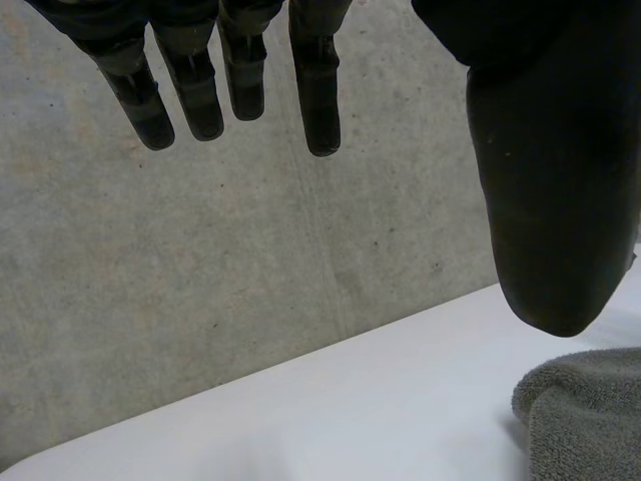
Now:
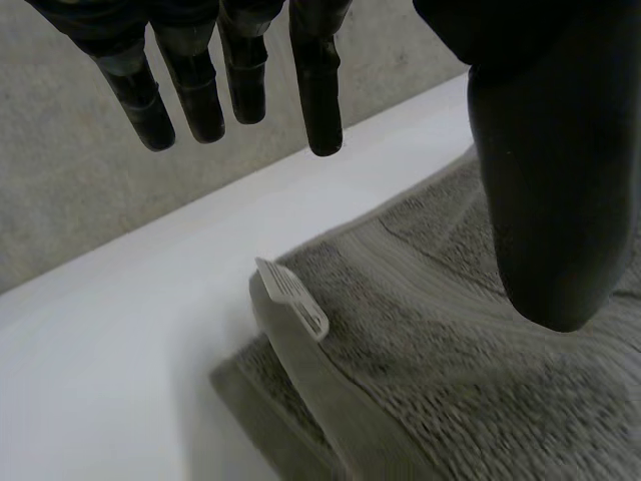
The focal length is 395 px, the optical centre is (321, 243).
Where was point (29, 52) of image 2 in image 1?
[114, 254]
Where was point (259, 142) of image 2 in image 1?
[292, 335]
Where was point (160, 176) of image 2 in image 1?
[196, 359]
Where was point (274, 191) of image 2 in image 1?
[292, 405]
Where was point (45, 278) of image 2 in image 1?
[71, 447]
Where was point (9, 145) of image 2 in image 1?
[77, 325]
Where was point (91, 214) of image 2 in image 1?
[127, 388]
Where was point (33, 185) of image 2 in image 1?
[86, 359]
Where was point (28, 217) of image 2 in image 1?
[74, 387]
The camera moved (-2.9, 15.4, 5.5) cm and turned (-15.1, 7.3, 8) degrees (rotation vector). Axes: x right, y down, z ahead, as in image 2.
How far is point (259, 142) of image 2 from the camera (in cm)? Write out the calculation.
Same point in image 1: (292, 335)
Lens distortion: small
With the camera's turn undone = (292, 335) rotated by (15.1, -7.3, -8) degrees = (248, 237)
Shift in y = 237 - 142 = 95 px
Pixels from centre = 237 - 243 = -6 px
Depth = (focal length * move down - pixels from centre * move ahead) / shift = (395 * 15.4 - (-6) * 5.5) / 95 = (6083 - (-33)) / 95 = 6116 / 95 = 64.4 cm
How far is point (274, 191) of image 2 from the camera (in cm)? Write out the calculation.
Same point in image 1: (292, 405)
Lens distortion: small
With the camera's turn undone = (292, 405) rotated by (15.1, -7.3, -8) degrees = (259, 300)
Shift in y = 300 - 191 = 109 px
Pixels from centre = 300 - 243 = 57 px
Depth = (focal length * move down - pixels from centre * move ahead) / shift = (395 * 15.4 - 57 * 5.5) / 109 = (6083 - 313.5) / 109 = 5769.5 / 109 = 52.9 cm
